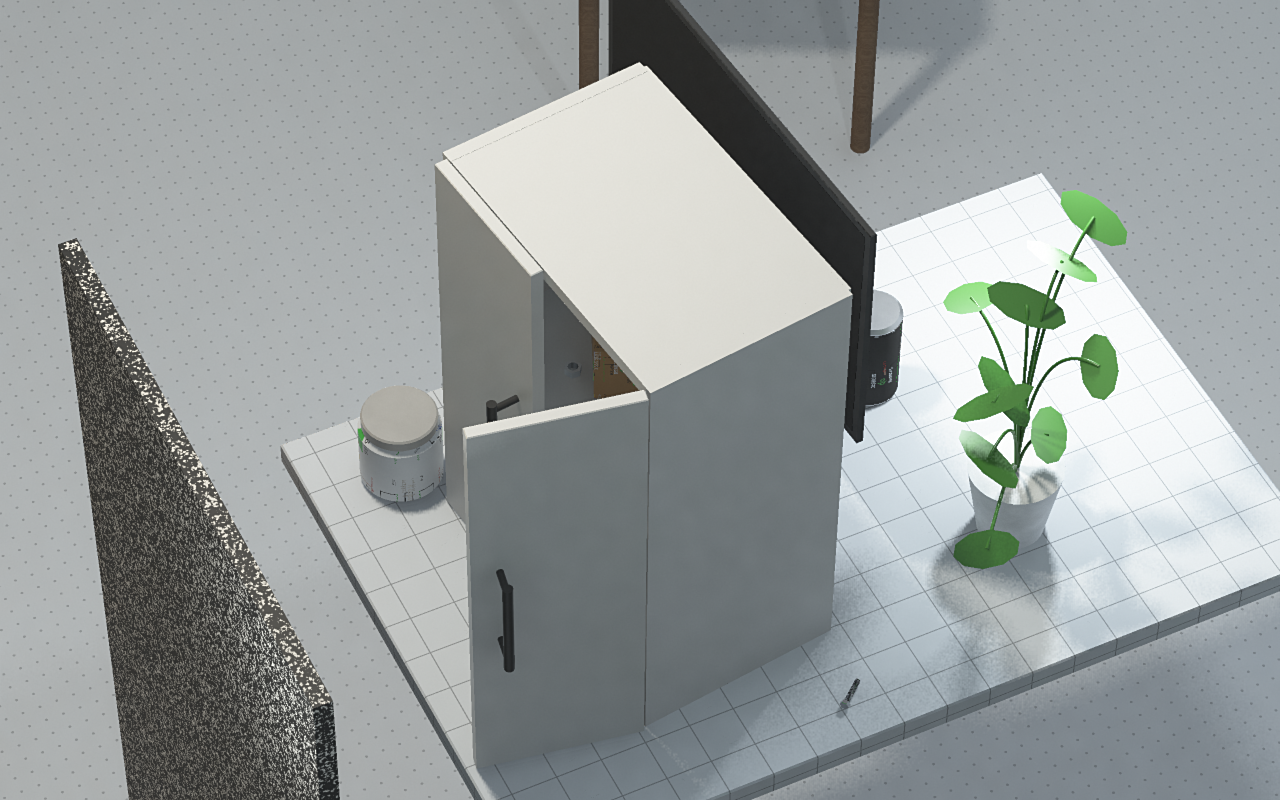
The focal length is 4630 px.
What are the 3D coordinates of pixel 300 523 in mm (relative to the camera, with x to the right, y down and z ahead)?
(-442, 161, 6027)

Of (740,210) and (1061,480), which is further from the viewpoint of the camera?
(1061,480)

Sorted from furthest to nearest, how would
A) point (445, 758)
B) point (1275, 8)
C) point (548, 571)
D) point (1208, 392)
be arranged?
1. point (1275, 8)
2. point (1208, 392)
3. point (445, 758)
4. point (548, 571)

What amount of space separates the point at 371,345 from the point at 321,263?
0.167m

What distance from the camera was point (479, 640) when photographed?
4524mm

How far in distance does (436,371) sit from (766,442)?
1.750 m

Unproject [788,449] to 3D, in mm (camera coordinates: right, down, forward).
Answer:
(145, 48, 4528)

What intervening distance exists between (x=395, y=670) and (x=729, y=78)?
1.414 metres

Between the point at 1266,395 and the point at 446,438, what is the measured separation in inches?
67.31

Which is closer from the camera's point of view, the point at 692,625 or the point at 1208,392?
the point at 692,625

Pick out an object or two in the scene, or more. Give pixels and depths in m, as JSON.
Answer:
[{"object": "jar", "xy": [400, 443], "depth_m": 4.840}]

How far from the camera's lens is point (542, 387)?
455.7 centimetres

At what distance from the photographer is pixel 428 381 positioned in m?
6.189

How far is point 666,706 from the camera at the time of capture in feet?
15.481

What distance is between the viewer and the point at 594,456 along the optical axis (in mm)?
4363

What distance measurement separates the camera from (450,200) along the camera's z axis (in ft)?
14.845

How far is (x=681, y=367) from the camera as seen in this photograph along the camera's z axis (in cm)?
434.9

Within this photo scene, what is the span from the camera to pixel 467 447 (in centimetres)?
430.0
